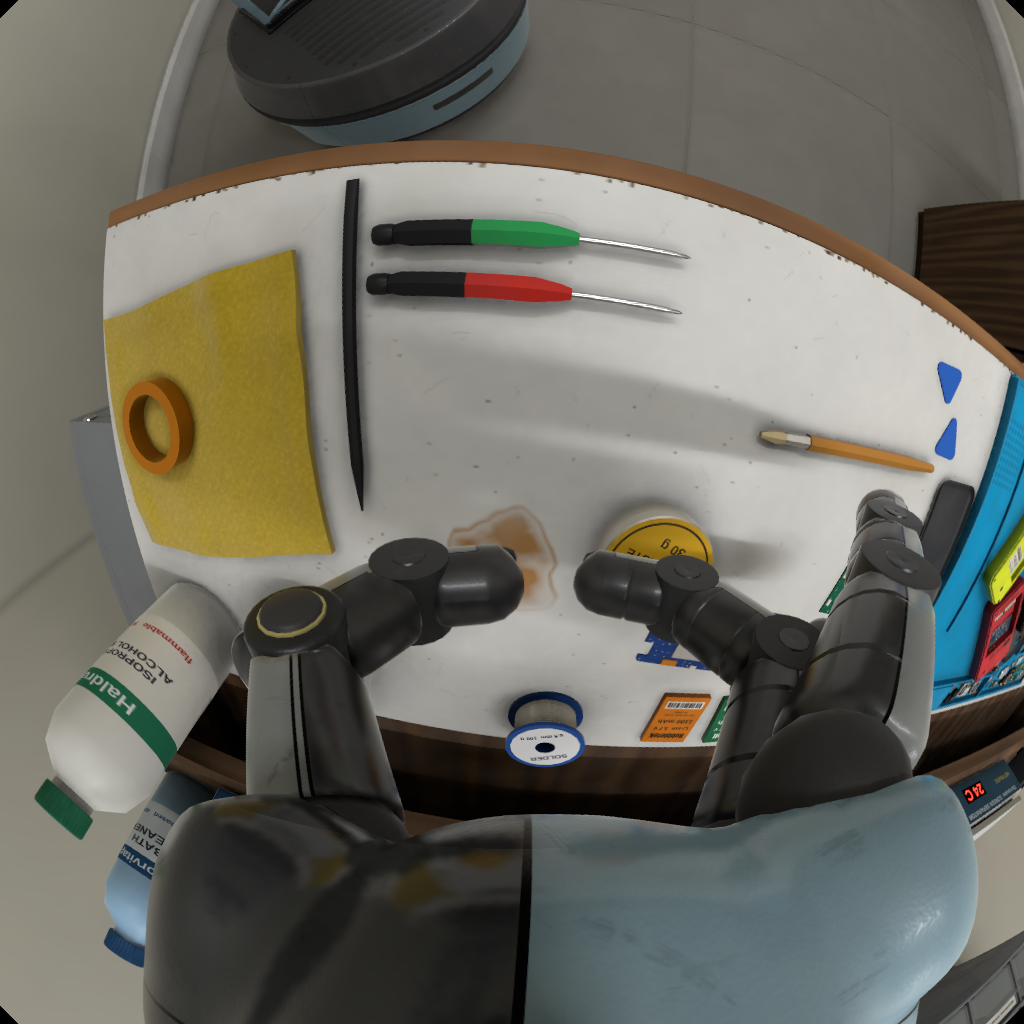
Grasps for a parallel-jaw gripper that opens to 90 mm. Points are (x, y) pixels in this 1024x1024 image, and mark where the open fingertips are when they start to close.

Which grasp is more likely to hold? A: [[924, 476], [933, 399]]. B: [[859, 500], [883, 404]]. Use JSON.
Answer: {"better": "B", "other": "off_balance"}

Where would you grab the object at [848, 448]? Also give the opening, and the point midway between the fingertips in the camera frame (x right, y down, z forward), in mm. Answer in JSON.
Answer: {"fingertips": [[851, 478], [865, 423]], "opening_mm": 30, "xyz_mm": [173, -30, 164]}

